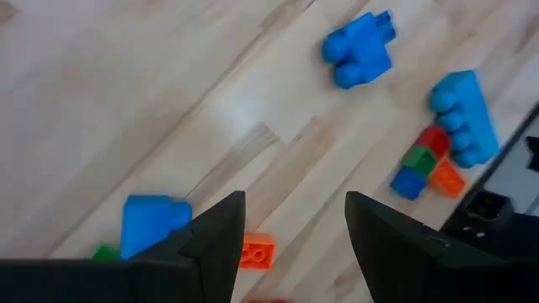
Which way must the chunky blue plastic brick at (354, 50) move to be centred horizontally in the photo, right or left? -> Left
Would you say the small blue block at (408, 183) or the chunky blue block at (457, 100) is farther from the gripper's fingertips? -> The chunky blue block
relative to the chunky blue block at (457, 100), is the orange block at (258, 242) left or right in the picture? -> Left
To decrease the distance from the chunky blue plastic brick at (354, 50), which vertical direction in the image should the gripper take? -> Up
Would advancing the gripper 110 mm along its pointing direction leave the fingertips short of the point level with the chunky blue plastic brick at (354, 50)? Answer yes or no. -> Yes
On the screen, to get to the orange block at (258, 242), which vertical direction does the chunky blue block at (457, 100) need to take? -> Down
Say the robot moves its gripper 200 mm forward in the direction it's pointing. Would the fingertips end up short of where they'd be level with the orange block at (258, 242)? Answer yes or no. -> No
